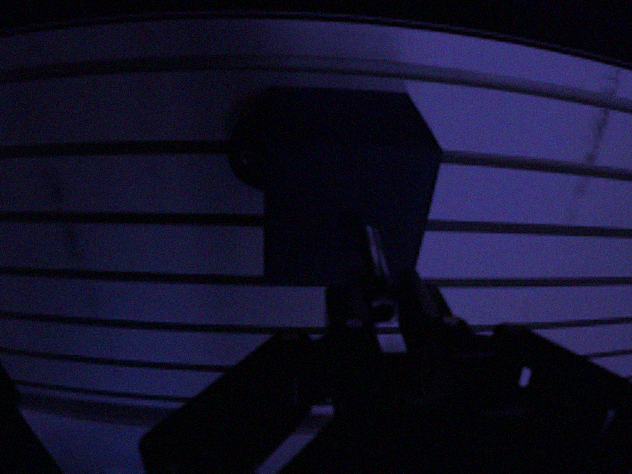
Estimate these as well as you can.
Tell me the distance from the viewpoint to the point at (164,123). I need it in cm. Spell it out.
Twenty-five centimetres.
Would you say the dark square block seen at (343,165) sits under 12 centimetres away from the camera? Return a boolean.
False
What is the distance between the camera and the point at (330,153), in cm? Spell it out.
Twenty centimetres.
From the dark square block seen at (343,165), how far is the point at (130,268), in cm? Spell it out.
Nineteen centimetres.
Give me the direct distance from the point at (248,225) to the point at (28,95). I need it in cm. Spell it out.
Sixteen centimetres.
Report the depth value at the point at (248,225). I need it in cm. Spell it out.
Thirty centimetres.
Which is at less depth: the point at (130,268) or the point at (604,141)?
The point at (604,141).
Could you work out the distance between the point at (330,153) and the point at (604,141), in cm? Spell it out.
Twenty centimetres.
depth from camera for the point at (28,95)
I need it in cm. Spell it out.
Twenty-three centimetres.
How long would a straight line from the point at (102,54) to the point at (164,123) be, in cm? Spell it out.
Five centimetres.
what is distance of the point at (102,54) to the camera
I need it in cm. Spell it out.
Twenty-three centimetres.
